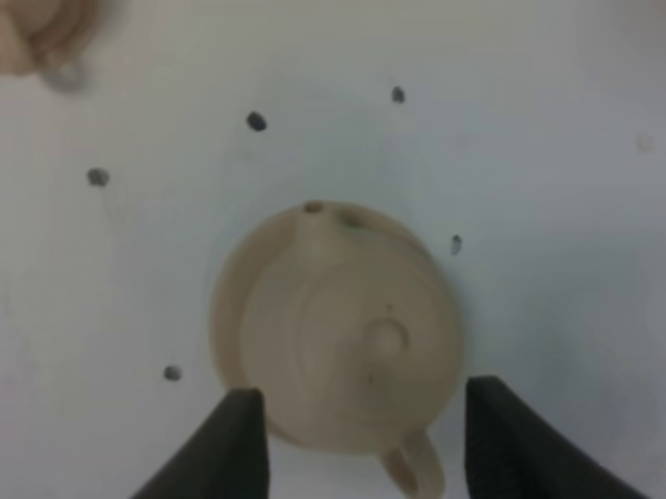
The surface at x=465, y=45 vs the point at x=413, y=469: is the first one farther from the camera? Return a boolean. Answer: true
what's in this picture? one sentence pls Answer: A round tan teapot-like object sits on a pale surface with dark spots, seen from above between two black gripper fingers.
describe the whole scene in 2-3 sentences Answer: The camera looks down at a pale surface with several small dark spots around a round tan vessel that has a small knob and a piece sticking out at its lower right. Two black gripper fingers reach in from the bottom edge. Part of another tan-brown object is cut off at the top left corner.
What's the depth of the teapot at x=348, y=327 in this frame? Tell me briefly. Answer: The depth of the teapot at x=348, y=327 is 21.7cm.
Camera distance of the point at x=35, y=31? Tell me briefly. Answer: The depth of the point at x=35, y=31 is 23.7cm.
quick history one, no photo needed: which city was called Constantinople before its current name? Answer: Istanbul was formerly called Constantinople.
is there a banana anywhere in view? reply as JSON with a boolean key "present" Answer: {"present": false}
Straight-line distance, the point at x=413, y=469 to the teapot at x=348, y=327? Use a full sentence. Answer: A string stretched from the point at x=413, y=469 to the teapot at x=348, y=327 would measure 5.8cm.
